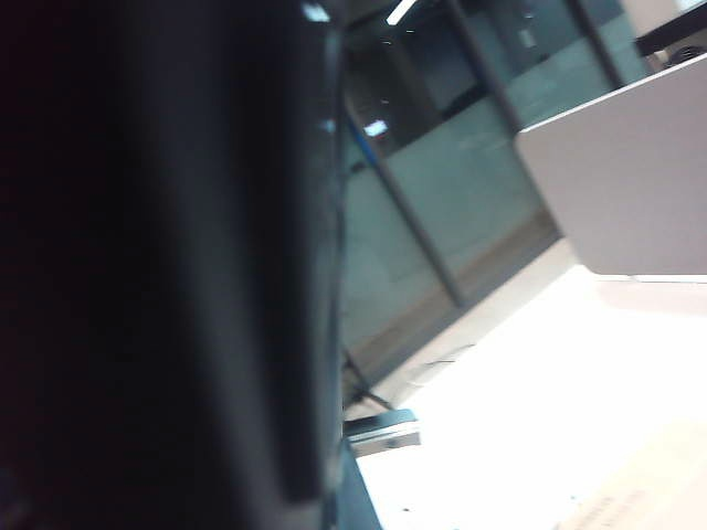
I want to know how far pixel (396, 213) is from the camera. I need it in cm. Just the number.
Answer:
349.4
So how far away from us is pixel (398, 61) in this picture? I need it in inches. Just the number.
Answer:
135.8
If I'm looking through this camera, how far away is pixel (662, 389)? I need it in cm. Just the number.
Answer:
65.7
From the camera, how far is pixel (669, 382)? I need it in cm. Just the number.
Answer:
65.9
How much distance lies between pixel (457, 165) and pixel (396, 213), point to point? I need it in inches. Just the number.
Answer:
22.0
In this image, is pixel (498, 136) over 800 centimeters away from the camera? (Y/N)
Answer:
N
